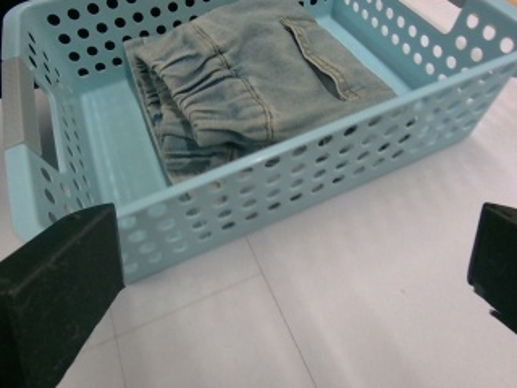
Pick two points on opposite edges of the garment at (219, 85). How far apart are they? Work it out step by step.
Actual size ≈ 15.8 cm
Opposite edges: (146, 113), (339, 42)
Size in the image = √((339 − 146)² + (113 − 42)²) = 206 px
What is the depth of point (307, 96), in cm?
23.4
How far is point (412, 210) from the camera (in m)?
0.231
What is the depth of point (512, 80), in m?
0.293
